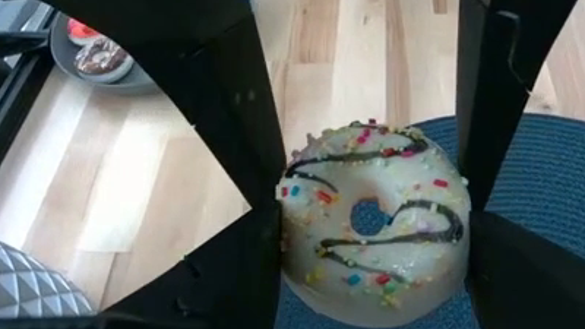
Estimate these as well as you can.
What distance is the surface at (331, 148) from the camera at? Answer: approx. 4.4 inches
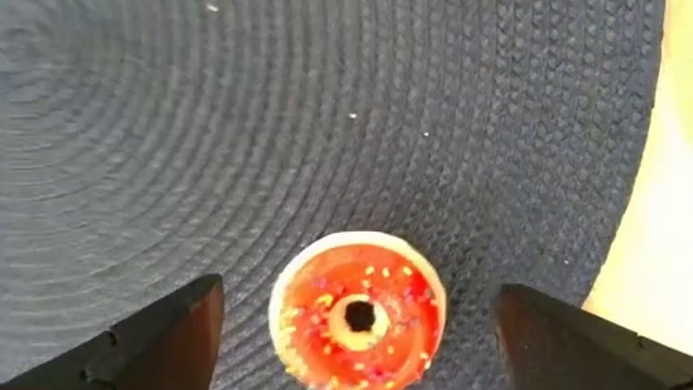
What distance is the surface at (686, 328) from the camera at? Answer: approx. 5.7 inches
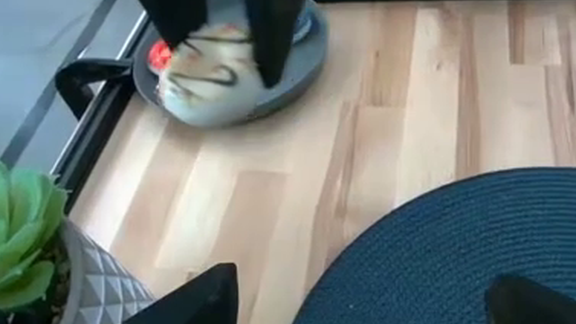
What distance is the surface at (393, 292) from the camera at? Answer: approx. 12.8 inches
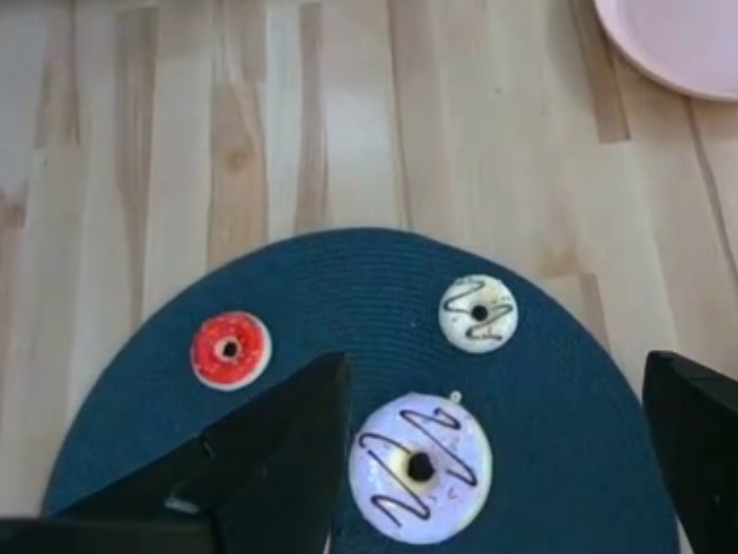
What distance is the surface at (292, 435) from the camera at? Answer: approx. 3.0 inches
